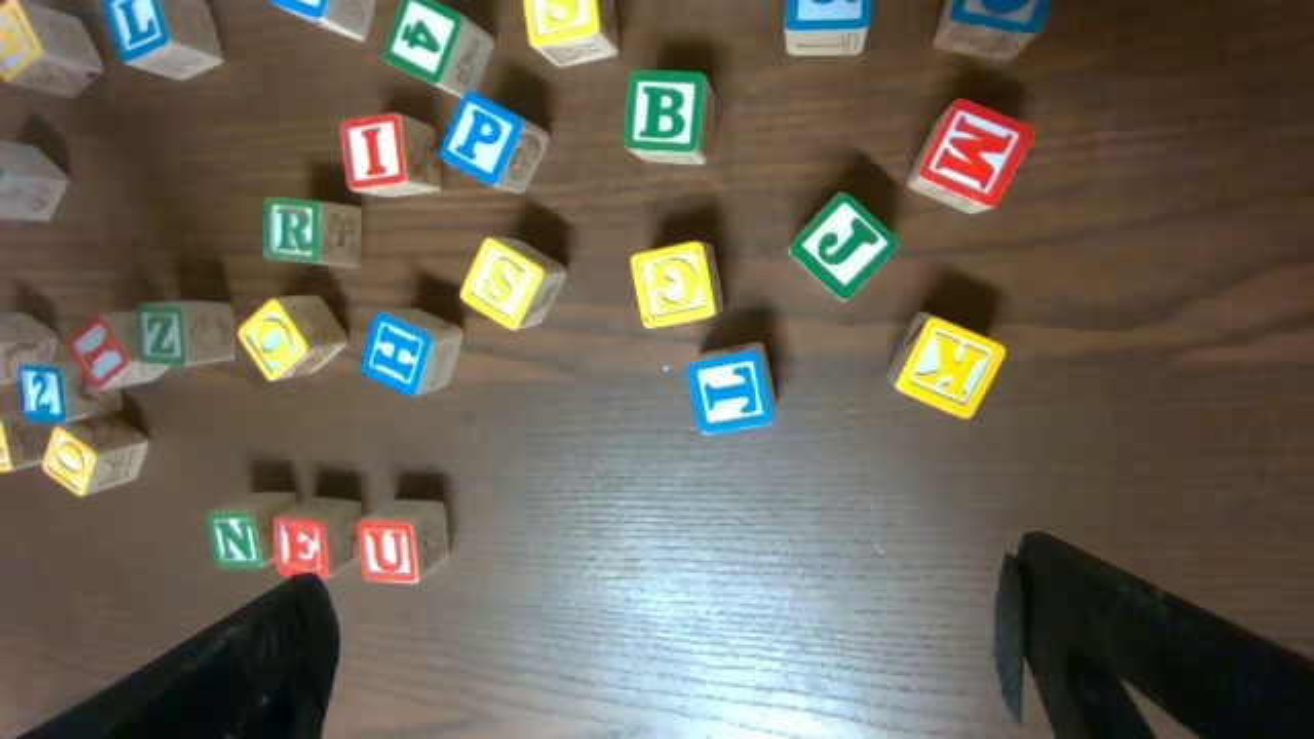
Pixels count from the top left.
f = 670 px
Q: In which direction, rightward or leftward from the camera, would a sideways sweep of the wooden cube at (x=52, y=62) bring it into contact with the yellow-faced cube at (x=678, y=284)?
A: Rightward.
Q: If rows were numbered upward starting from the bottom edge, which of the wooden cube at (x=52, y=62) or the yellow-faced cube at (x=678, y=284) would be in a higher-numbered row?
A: The wooden cube.
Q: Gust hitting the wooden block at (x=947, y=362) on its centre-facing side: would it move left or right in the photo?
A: Right.
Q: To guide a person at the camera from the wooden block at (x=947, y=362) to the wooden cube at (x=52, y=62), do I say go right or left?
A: Left.
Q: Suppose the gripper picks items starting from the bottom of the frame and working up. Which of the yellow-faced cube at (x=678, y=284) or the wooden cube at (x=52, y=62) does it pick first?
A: The yellow-faced cube.
